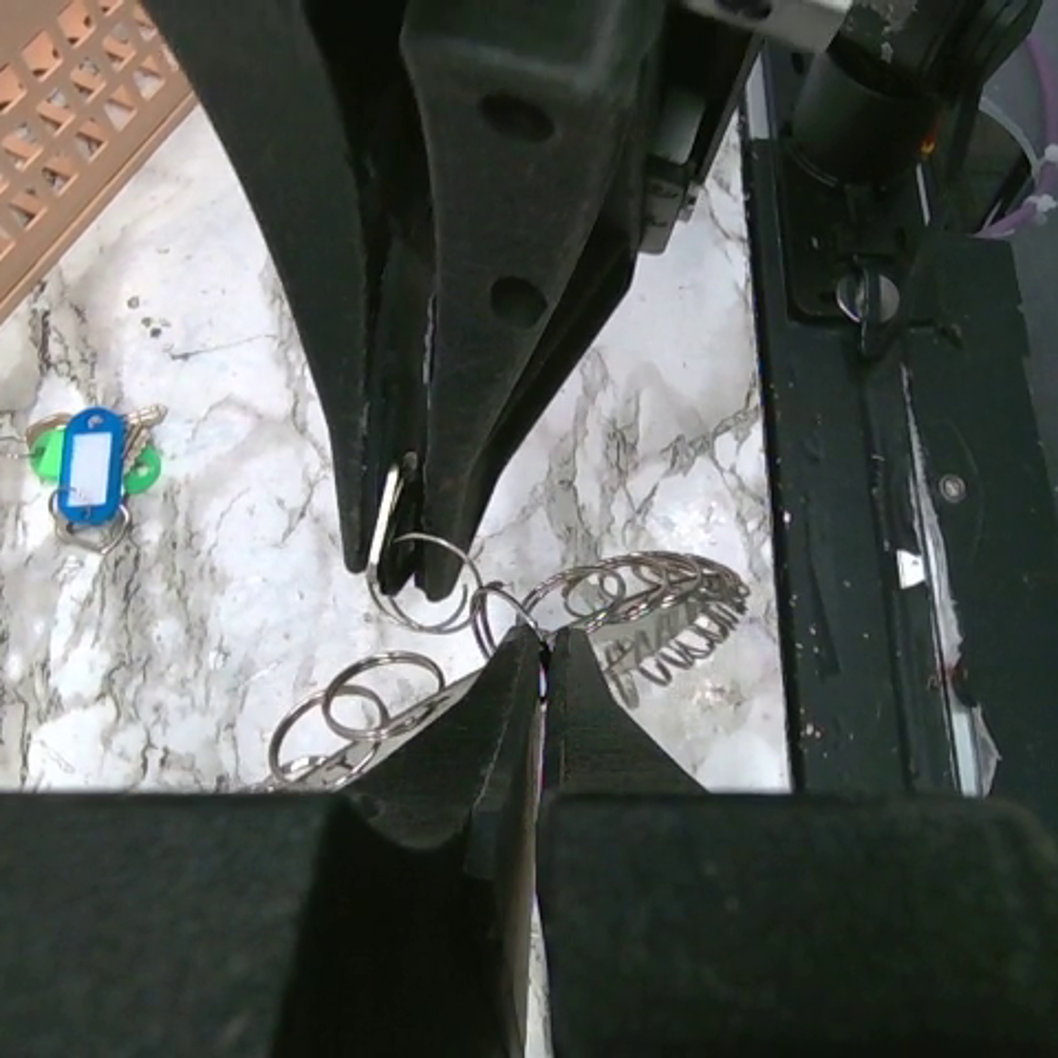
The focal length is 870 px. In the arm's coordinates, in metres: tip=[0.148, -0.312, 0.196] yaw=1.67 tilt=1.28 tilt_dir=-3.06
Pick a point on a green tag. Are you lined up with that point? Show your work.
Green tag: at (144, 474)
Where the gripper would land if lowered vertically: (531, 787)
Error right in the picture ~ -0.157 m
Error up in the picture ~ 0.116 m
Picture right, in the arm's axes = (cos(yaw), sin(yaw)) = (cos(1.67), sin(1.67)) = (-0.099, 0.995)
Picture up, in the arm's axes = (-sin(yaw), cos(yaw)) = (-0.995, -0.099)
Move = error right * picture right + error up * picture up = -0.157 * (-0.099, 0.995) + 0.116 * (-0.995, -0.099) = (-0.100, -0.168) m
Target = tip + move = (0.148, -0.312) + (-0.100, -0.168) = (0.048, -0.480) m
Length of the move = sqrt((-0.100)**2 + (-0.168)**2) = 0.196 m
Lined up (within 0.02 m)? 0.196 >= 0.02, so no
